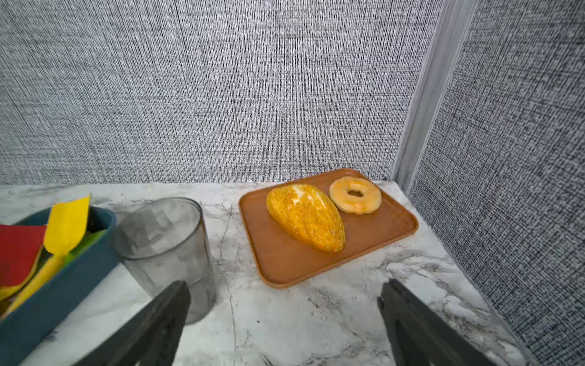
Input: Does the straight-line distance between the gripper's fingertips and the yellow scoop at (68,216) exceed 300 mm?
Output: yes
Input: On which side of the storage box at (45,309) do the gripper's jaws appear in the photo, left or right?
Output: right
Input: Moving the storage box at (45,309) toward the yellow scoop at (68,216): up or down, as seen in the picture?
Output: up
